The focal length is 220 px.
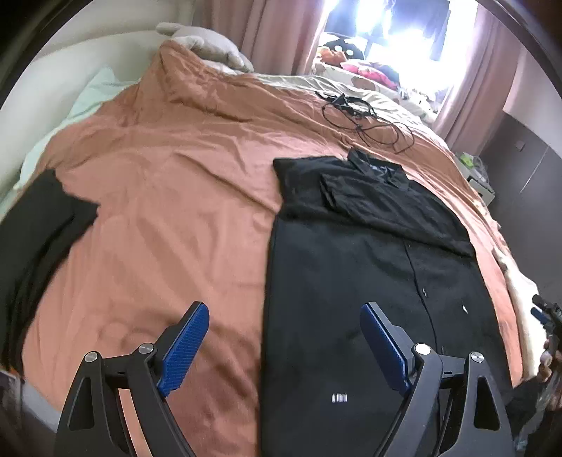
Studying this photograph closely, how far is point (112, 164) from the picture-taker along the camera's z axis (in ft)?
1.166

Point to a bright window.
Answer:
[397,42]

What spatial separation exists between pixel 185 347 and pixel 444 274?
0.424m

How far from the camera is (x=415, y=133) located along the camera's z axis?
70.1 centimetres

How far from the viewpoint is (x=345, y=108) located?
0.664 metres

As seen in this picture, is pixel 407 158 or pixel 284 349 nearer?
pixel 284 349

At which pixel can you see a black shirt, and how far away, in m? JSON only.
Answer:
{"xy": [369, 253], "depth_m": 0.314}

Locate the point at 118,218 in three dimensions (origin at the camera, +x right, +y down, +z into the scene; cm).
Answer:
(-25.9, -4.1, 27.1)

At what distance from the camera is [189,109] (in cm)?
55.5

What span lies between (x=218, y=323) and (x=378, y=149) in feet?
2.355

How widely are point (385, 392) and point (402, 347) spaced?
0.559 ft

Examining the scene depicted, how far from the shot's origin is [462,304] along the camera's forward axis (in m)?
0.278

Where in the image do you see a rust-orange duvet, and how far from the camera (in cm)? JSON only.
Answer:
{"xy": [168, 183], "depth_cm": 34.6}

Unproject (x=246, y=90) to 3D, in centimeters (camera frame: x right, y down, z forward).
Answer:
(-11.9, -51.5, 59.0)

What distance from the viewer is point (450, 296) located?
0.288 m

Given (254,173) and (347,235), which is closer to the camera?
(347,235)

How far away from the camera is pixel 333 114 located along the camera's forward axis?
25.83 inches

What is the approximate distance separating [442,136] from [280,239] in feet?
5.765

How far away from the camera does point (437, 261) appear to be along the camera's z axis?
345 millimetres

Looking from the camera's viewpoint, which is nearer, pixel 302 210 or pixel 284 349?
pixel 284 349

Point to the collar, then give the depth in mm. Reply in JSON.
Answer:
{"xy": [378, 168], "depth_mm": 535}
